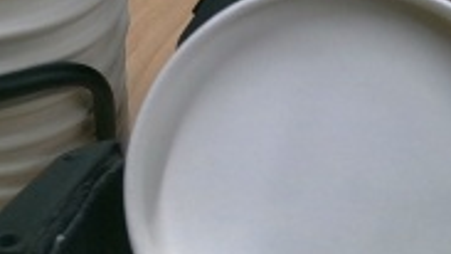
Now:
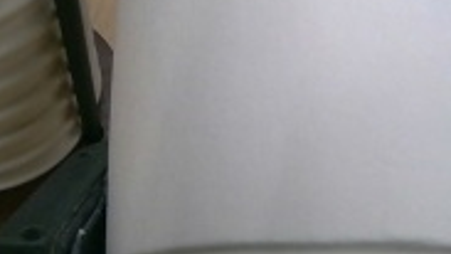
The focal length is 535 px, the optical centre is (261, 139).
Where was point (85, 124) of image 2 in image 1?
hidden
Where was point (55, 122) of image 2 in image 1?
hidden
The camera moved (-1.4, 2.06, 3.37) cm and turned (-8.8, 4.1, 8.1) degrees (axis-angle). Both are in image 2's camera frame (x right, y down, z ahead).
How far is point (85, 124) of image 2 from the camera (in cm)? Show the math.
Same point in image 1: hidden, so can't triangulate
Estimated depth ≈ 19.5 cm
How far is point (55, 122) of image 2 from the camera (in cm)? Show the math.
Same point in image 1: hidden, so can't triangulate
Estimated depth ≈ 18.1 cm
